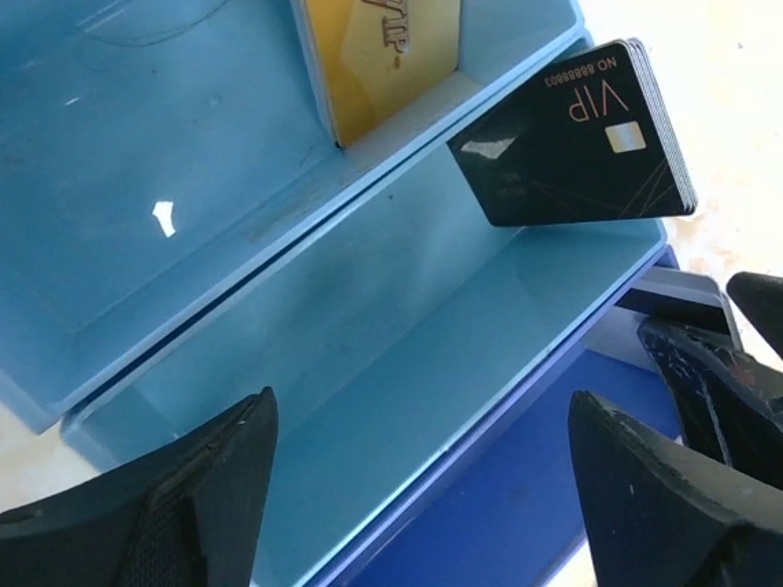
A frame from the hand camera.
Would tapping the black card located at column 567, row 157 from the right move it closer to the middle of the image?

Yes.

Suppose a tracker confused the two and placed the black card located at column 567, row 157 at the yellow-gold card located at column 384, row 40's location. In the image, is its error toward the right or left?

Left.

